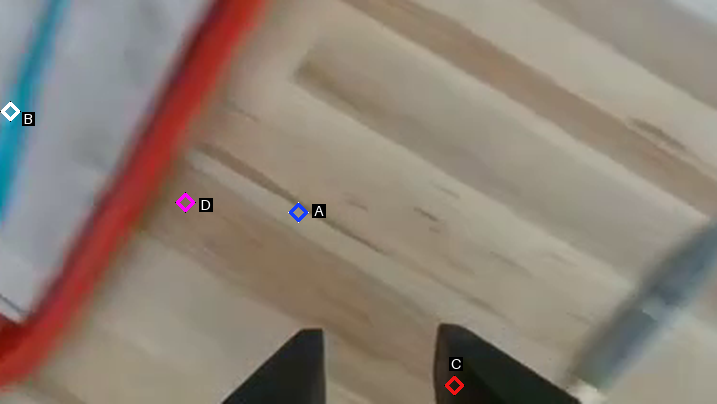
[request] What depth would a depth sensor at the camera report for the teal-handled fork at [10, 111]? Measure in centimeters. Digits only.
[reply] 25.8
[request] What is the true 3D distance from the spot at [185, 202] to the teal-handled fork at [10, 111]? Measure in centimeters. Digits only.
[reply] 8.3
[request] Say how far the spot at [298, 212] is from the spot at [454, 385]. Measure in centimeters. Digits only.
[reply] 19.3
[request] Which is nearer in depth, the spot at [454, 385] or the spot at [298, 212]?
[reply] spot at [454, 385]
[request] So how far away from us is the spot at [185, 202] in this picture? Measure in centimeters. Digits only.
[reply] 27.3
